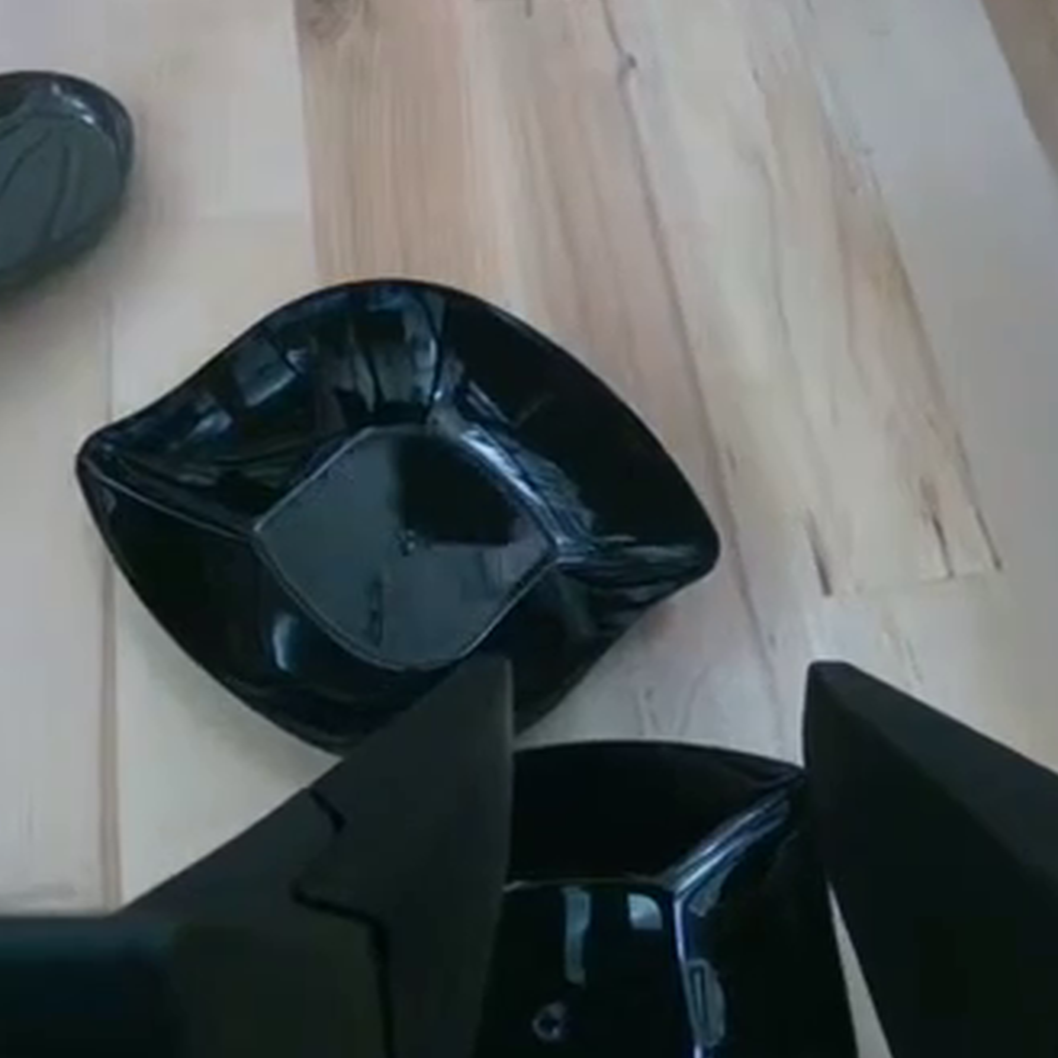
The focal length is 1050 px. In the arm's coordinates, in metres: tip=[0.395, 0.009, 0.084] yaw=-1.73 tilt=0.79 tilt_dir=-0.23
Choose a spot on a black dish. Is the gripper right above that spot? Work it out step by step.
Black dish: pixel (609, 908)
Spot straight below the gripper: (605, 800)
Error right in the picture ≈ 0.001 m
Error up in the picture ≈ -0.016 m
Picture right, in the arm's axes = (cos(yaw), sin(yaw)) = (cos(-1.73), sin(-1.73)) = (-0.159, -0.987)
Picture up, in the arm's axes = (-sin(yaw), cos(yaw)) = (0.987, -0.159)
Move = error right * picture right + error up * picture up = 0.001 * (-0.159, -0.987) + (-0.016) * (0.987, -0.159) = (-0.016, 0.002) m
Goal = tip + move = (0.395, 0.009) + (-0.016, 0.002) = (0.379, 0.011) m
Length of the move = sqrt((-0.016)^2 + 0.002^2) = 0.016 m
Lined up (within 0.02 m)? 0.016 < 0.02, so yes
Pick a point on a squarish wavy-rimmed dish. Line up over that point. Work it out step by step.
Squarish wavy-rimmed dish: pixel (393, 509)
Spot straight below the gripper: (605, 800)
Error right in the picture ≈ -0.036 m
Error up in the picture ≈ 0.050 m
Picture right, in the arm's axes = (cos(yaw), sin(yaw)) = (cos(-1.73), sin(-1.73)) = (-0.159, -0.987)
Picture up, in the arm's axes = (-sin(yaw), cos(yaw)) = (0.987, -0.159)
Move = error right * picture right + error up * picture up = -0.036 * (-0.159, -0.987) + 0.050 * (0.987, -0.159) = (0.055, 0.028) m
Goal = tip + move = (0.395, 0.009) + (0.055, 0.028) = (0.450, 0.037) m
Length of the move = sqrt(0.055^2 + 0.028^2) = 0.062 m
Lined up already (within 0.02 m)? 0.062 >= 0.02, so no
